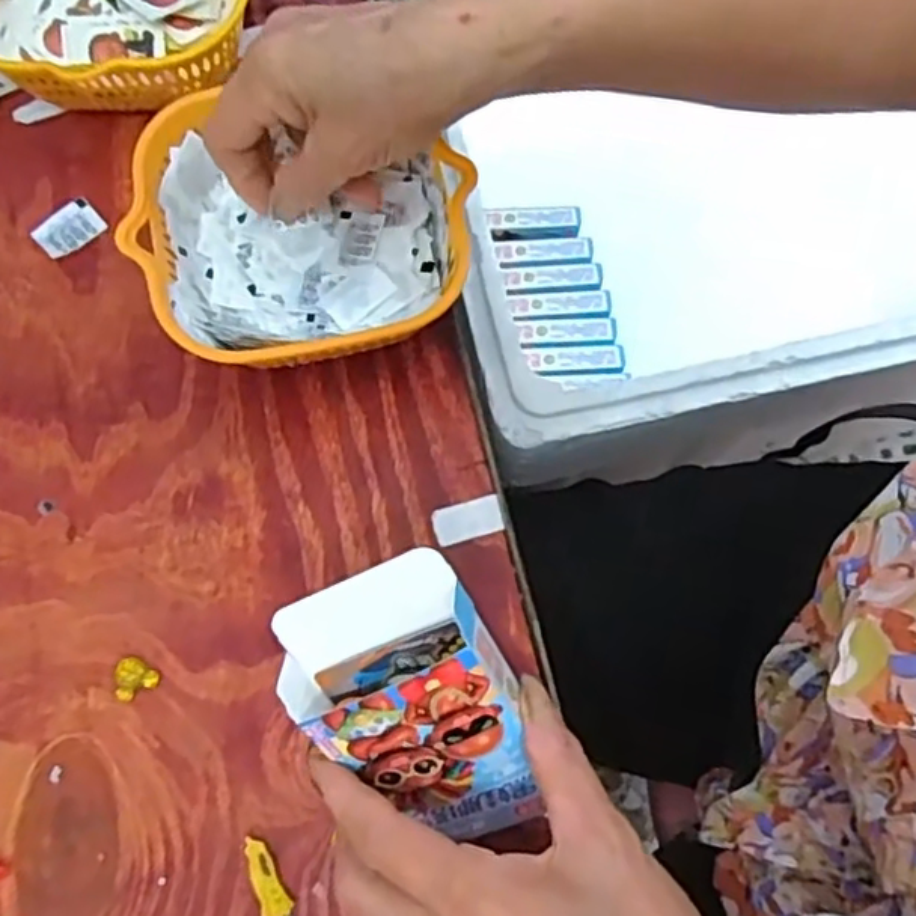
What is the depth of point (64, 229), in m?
0.433
